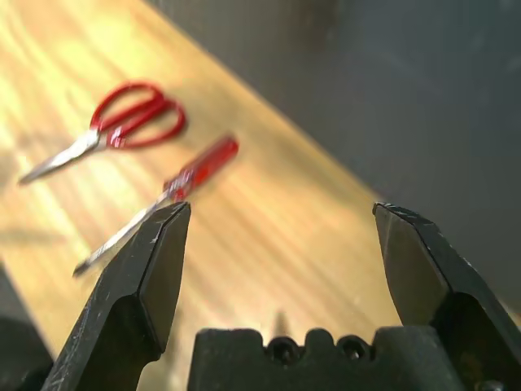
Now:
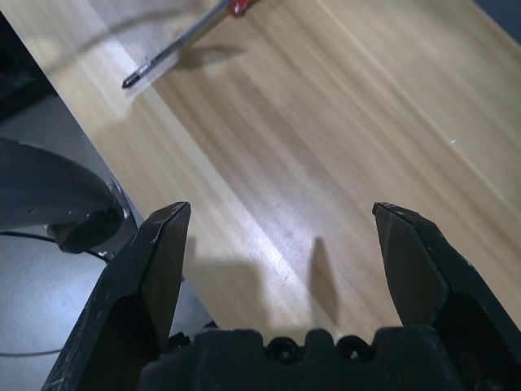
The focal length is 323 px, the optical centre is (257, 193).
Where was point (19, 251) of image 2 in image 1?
out of view
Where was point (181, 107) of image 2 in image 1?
hidden
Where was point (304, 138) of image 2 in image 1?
[232, 309]
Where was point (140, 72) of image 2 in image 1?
[91, 261]
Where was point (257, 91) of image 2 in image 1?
[192, 268]
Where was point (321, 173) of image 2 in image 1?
hidden
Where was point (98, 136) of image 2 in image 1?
[44, 322]
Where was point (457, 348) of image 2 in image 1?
on the gripper
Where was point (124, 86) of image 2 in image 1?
[74, 273]
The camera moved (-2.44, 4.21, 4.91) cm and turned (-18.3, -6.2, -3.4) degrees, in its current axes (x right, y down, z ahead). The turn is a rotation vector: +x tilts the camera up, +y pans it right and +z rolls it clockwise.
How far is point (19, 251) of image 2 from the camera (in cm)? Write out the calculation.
In image 1: out of view, so can't triangulate
Estimated depth ≈ 76.2 cm
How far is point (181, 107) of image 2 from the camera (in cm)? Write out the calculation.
In image 1: hidden, so can't triangulate
Estimated depth ≈ 21.3 cm
